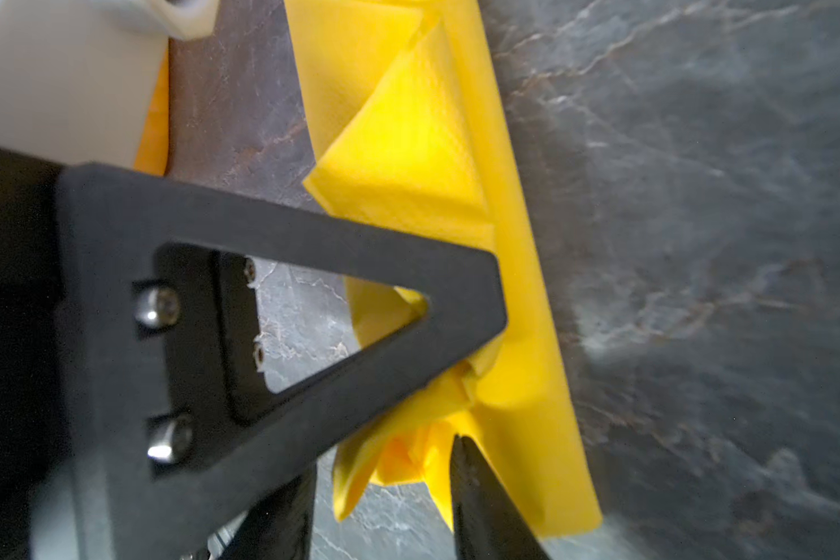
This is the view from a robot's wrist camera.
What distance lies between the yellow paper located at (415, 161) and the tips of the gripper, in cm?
6.8

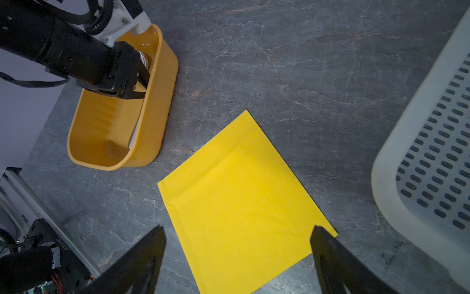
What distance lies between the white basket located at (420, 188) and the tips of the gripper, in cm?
22.3

